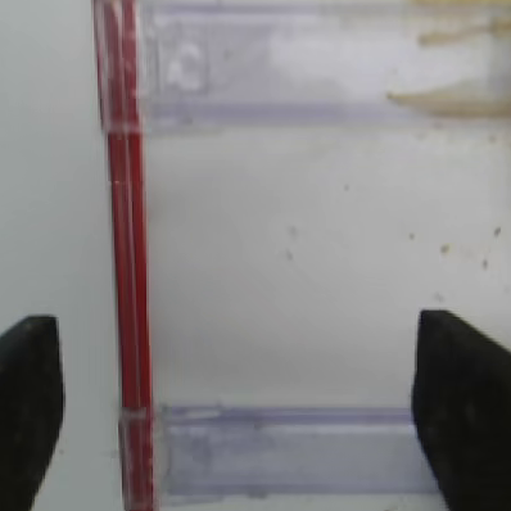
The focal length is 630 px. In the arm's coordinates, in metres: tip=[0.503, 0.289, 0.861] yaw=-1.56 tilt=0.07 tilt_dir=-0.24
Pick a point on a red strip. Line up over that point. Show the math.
Red strip: pixel (135, 434)
Where the gripper would land: (230, 214)
Gap right in the picture ≈ -0.035 m
Gap up in the picture ≈ -0.086 m
Picture right, in the arm's axes = (cos(yaw), sin(yaw)) = (cos(-1.56), sin(-1.56)) = (0.011, -1.000)
Picture up, in the arm's axes = (-sin(yaw), cos(yaw)) = (1.000, 0.011)
Move = gap right × picture right + gap up × picture up = -0.035 × (0.011, -1.000) + (-0.086) × (1.000, 0.011) = (-0.086, 0.034) m
Goal = tip + move = (0.503, 0.289) + (-0.086, 0.034) = (0.417, 0.323) m
Distance to move = √((-0.086)² + 0.034²) = 0.092 m
Already lined up (within 0.02 m)? 0.092 ≥ 0.02, so no
